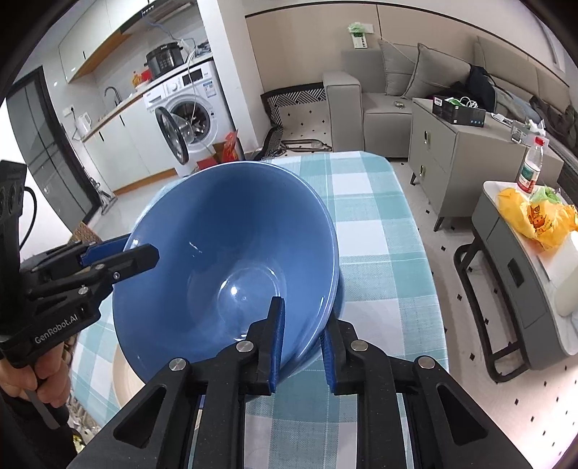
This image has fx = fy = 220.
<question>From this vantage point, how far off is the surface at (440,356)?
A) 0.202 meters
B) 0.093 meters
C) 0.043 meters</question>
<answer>A) 0.202 meters</answer>
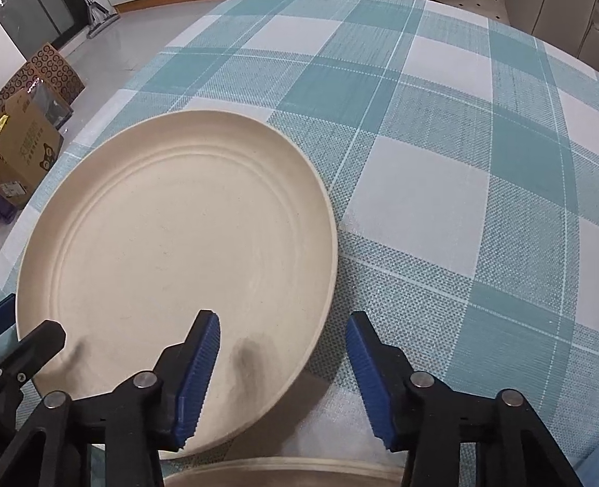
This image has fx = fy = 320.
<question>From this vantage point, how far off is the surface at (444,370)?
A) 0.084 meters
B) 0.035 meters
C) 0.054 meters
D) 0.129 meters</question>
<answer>D) 0.129 meters</answer>
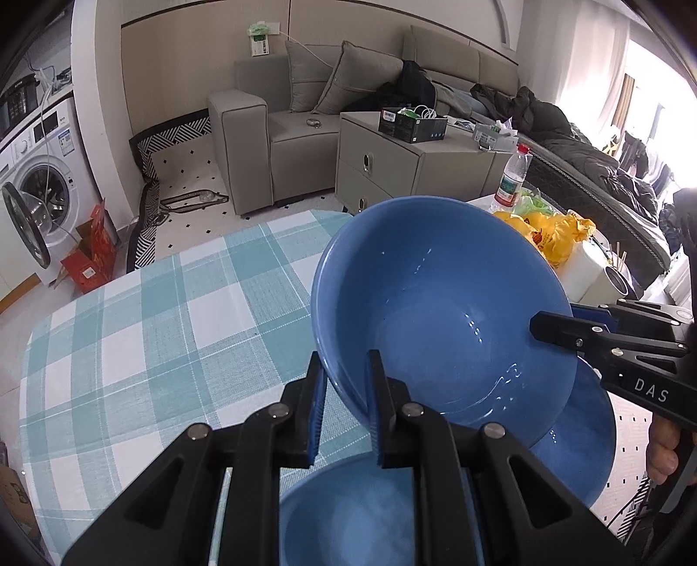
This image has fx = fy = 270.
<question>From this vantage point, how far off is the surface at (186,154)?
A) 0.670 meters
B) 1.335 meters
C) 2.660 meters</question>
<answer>B) 1.335 meters</answer>
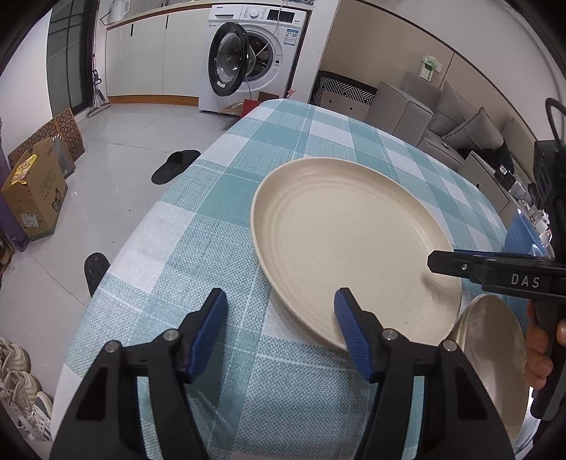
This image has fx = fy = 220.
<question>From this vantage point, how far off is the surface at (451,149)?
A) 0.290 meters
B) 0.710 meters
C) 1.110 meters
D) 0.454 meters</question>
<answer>C) 1.110 meters</answer>
